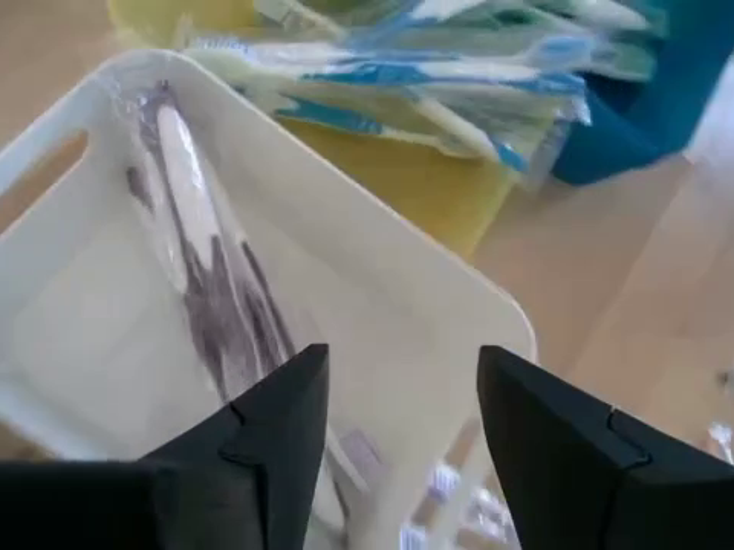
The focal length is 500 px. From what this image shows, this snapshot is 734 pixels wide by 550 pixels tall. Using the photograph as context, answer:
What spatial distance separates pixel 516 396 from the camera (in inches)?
3.34

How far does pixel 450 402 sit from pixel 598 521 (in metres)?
0.20

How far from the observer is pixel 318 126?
279 mm

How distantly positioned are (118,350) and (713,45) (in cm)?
38.1

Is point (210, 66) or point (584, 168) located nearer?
point (210, 66)

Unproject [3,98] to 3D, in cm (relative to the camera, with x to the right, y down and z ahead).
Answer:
(-17.9, -8.7, 23.8)

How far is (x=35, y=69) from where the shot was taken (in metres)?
0.25

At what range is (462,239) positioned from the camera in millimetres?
287

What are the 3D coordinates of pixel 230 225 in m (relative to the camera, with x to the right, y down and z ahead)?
(-0.053, -0.019, 0.190)

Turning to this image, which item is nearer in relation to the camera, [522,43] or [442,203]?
[522,43]

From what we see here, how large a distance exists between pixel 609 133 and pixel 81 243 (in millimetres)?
271

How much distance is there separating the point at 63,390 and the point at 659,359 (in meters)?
0.33

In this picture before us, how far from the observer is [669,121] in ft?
0.94

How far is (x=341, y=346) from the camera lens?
250 millimetres

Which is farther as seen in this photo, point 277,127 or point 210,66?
point 210,66

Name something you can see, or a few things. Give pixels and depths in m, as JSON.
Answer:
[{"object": "wrapped toothbrush", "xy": [193, 229], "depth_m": 0.184}]

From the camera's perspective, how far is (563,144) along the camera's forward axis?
289mm

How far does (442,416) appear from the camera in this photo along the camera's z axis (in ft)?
0.83
